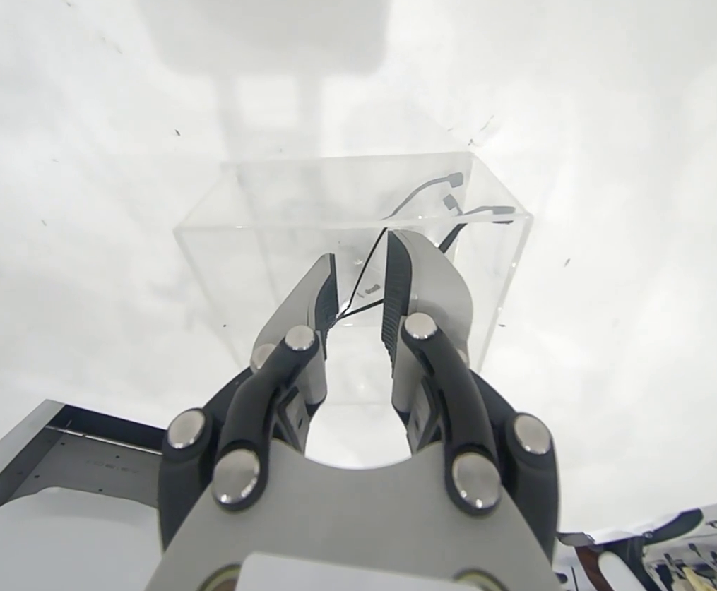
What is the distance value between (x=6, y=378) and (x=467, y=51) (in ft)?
0.991

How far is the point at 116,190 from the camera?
4.50 inches

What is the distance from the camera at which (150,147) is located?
103 millimetres

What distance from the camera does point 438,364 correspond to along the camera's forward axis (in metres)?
0.080

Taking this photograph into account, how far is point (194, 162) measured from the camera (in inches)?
4.21

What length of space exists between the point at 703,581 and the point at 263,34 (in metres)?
4.213

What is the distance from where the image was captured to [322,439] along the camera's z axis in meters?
0.260

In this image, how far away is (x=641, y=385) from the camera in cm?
21.4

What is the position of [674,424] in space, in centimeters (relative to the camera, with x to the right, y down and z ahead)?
(23.9, 9.5, 25.3)

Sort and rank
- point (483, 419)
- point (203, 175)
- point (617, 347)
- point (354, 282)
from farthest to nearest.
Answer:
point (617, 347) → point (354, 282) → point (203, 175) → point (483, 419)

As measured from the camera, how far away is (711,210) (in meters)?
0.123

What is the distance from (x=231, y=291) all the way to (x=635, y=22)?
17.4 cm

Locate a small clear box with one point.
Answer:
(276,217)

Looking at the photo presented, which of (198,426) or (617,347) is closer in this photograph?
(198,426)

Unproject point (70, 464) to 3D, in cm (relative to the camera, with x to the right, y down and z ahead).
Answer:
(-41.7, 23.9, 49.6)

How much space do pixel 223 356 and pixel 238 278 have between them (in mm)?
64

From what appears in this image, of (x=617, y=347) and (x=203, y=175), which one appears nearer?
(x=203, y=175)

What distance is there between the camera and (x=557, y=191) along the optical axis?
0.382 ft
